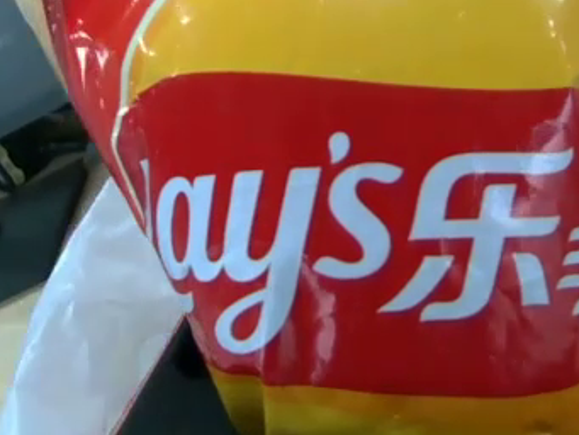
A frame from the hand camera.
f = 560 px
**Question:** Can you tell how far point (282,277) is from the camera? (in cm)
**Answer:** 6.1 centimeters

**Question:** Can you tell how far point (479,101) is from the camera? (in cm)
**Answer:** 5.3 centimeters

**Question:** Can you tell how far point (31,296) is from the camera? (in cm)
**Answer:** 47.4 centimeters

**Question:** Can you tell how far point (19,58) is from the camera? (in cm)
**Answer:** 43.7 centimeters

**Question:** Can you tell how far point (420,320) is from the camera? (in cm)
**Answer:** 5.9 centimeters

